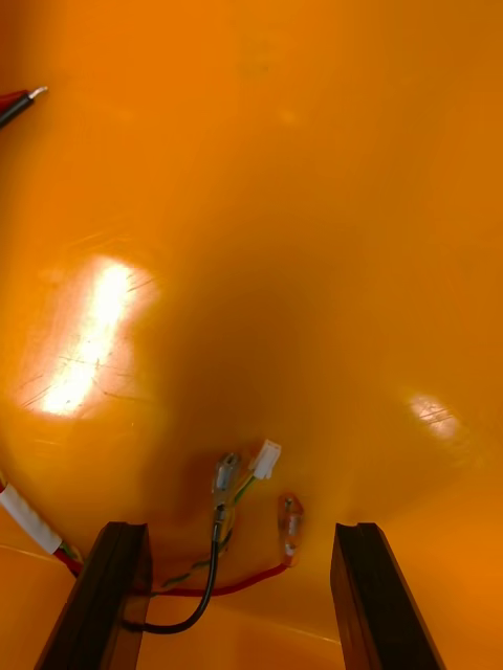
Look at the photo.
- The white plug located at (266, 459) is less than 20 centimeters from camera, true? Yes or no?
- yes
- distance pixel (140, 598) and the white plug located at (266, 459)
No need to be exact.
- Roughly 4 centimeters.
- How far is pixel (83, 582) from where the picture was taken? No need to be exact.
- The camera is 8 centimeters from pixel (83, 582).
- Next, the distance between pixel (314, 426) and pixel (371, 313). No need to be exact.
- Looks like 3 centimeters.
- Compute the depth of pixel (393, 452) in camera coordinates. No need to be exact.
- I'd say 10 centimeters.
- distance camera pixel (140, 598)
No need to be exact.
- Looks like 9 centimeters.
